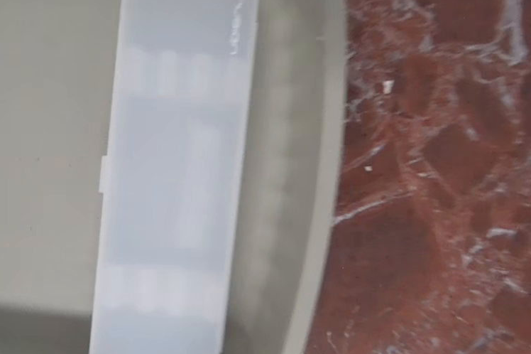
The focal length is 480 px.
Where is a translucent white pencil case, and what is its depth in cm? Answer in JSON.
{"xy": [173, 184], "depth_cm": 24.5}
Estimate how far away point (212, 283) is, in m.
0.248
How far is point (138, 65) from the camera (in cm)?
24.1
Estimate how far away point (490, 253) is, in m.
0.268
